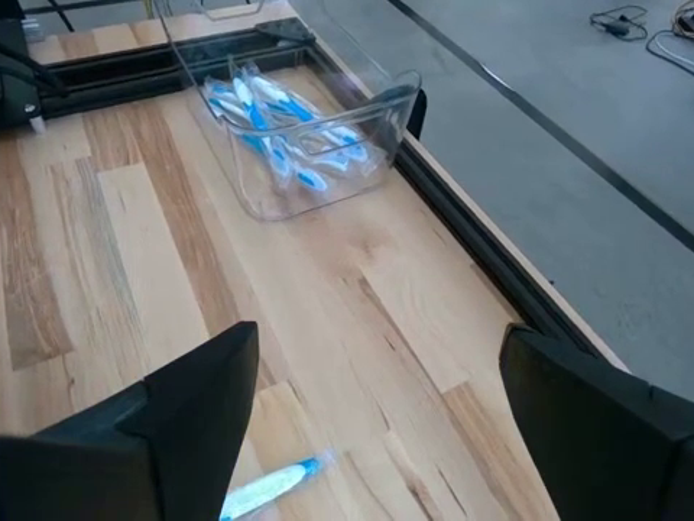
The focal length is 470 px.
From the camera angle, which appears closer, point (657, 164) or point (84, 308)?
point (84, 308)

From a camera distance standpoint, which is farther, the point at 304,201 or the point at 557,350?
the point at 304,201

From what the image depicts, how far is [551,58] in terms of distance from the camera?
2.371 m

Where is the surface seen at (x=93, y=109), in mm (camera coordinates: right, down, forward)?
(-276, -164, 503)

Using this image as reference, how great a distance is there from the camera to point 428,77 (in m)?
2.173

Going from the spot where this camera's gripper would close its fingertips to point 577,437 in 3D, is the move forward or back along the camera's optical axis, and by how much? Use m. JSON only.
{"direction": "back", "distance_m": 0.031}

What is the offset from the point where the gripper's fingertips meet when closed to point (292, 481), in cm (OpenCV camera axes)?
(-4.2, 11.6, 17.7)

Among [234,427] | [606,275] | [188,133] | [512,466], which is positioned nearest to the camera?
[234,427]

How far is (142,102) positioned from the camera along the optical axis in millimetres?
519

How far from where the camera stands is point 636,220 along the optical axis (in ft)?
5.500

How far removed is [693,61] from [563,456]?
3.120m

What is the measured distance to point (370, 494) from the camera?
29.0 centimetres

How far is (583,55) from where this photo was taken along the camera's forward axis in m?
2.416

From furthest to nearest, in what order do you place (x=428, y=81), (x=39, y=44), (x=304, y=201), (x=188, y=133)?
(x=428, y=81)
(x=39, y=44)
(x=188, y=133)
(x=304, y=201)

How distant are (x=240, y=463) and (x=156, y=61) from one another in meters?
0.468

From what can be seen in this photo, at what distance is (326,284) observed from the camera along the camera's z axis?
38.5 cm

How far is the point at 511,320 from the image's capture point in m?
0.379

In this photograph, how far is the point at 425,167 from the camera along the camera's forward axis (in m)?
0.467

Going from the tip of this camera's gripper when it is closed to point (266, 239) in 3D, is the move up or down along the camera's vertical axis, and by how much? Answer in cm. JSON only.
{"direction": "up", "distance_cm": 3.7}

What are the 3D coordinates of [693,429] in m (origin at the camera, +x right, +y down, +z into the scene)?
(0.045, 0.022, 0.062)

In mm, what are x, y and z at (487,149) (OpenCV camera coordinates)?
(557, -438, 1869)

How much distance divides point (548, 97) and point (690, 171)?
647mm

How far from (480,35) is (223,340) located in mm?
2764

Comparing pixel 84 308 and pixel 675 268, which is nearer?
pixel 84 308

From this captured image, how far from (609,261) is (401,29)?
5.292 ft

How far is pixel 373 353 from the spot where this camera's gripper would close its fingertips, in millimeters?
247

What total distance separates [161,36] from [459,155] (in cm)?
140.5
